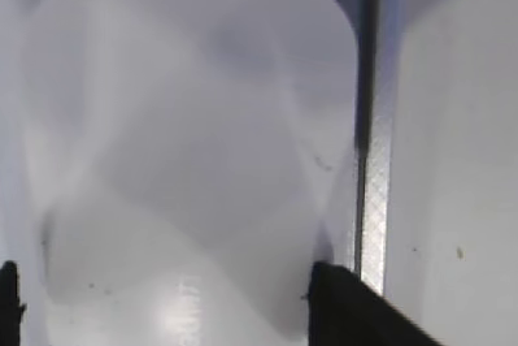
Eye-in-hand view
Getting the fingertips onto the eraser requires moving 6mm right, 15mm up and 10mm forward.
